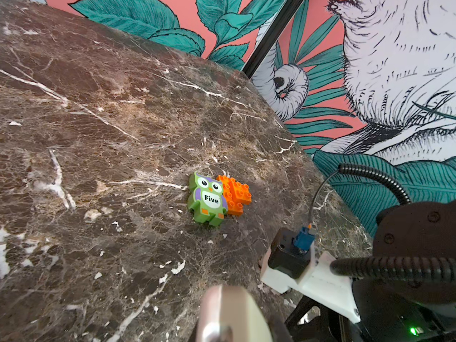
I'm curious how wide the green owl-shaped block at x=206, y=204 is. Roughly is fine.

Approximately 5 cm

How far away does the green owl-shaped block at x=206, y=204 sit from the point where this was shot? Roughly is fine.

Approximately 32 cm

